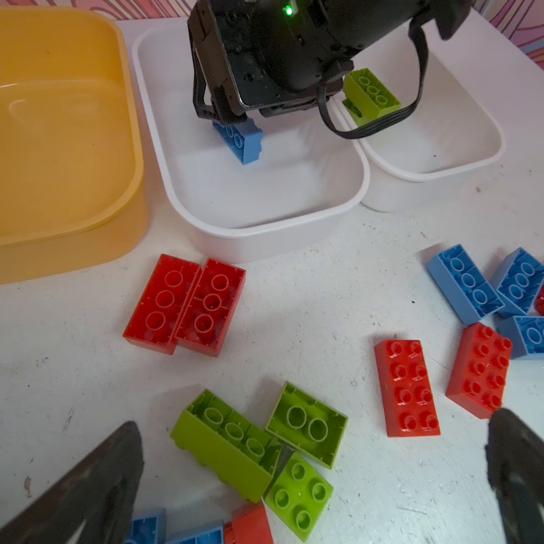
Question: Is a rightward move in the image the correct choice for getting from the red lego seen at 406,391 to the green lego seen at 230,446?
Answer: No

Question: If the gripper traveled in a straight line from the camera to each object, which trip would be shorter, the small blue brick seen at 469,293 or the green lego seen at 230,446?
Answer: The green lego

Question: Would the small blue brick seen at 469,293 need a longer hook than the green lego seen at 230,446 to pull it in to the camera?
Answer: Yes

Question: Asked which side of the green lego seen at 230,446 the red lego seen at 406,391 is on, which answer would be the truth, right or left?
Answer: Right

